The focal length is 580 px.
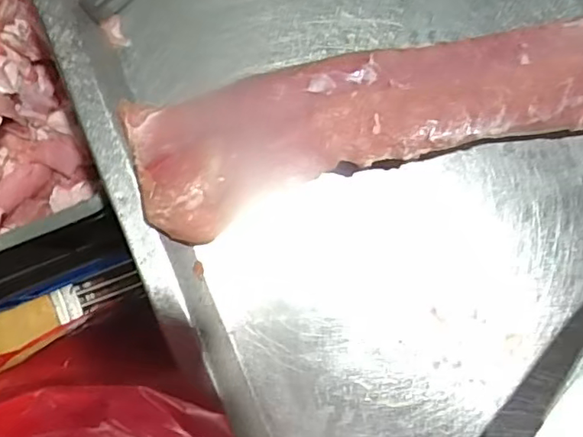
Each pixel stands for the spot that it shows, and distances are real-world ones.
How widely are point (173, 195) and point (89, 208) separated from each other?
0.553ft

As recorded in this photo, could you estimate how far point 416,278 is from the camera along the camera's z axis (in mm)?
532

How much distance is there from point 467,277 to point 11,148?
20.75 inches

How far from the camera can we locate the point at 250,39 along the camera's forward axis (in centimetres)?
53.6

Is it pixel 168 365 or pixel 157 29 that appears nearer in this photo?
pixel 168 365

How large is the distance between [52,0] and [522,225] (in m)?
0.465

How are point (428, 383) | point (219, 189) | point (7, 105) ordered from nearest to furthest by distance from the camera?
point (219, 189) → point (428, 383) → point (7, 105)

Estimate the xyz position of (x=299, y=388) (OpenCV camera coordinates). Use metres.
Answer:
(0.006, 0.149, 0.508)

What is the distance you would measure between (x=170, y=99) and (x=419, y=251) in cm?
26.5

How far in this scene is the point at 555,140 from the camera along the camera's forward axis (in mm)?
549

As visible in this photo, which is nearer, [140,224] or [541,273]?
[140,224]

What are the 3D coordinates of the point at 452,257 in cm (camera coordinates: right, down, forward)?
(14.6, 3.6, 53.9)

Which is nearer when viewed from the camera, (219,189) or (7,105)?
(219,189)

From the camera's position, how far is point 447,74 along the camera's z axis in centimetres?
49.1

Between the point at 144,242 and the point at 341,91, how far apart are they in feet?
0.684

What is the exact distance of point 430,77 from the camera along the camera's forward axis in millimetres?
489

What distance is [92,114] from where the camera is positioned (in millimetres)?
491

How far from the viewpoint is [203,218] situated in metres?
0.470

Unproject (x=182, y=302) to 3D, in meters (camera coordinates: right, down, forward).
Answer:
(-0.093, 0.072, 0.487)

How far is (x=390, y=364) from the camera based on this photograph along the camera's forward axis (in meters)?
0.519

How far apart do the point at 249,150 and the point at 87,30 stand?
7.43 inches

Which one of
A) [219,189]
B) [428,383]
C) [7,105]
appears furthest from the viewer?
[7,105]

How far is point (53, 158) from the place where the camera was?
694 mm
